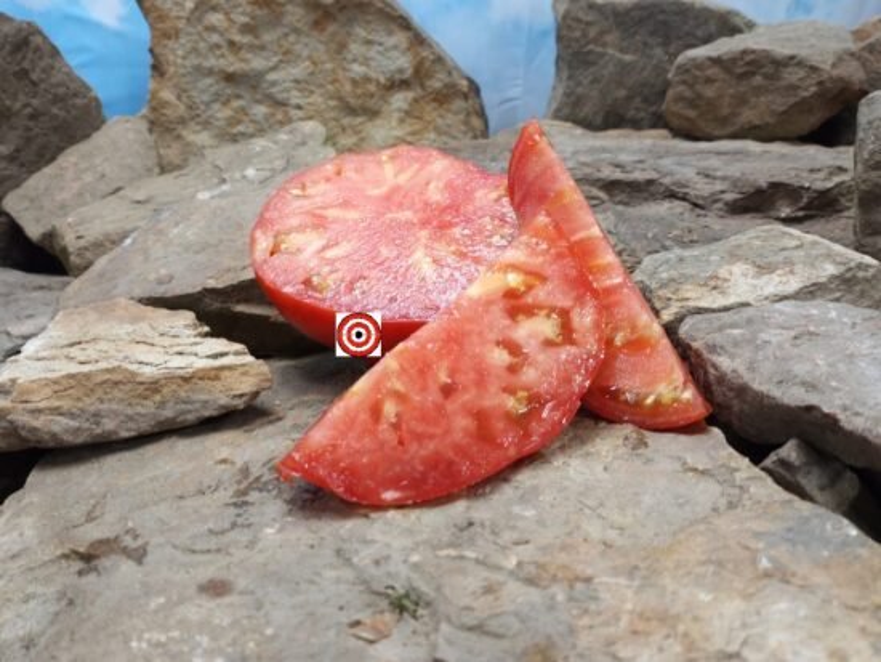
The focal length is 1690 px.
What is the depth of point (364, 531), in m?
0.444
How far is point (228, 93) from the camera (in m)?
0.848
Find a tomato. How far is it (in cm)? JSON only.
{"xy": [465, 385], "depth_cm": 47.0}
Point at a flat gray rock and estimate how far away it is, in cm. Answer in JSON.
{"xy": [691, 185], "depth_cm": 66.5}
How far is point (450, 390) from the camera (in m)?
0.468
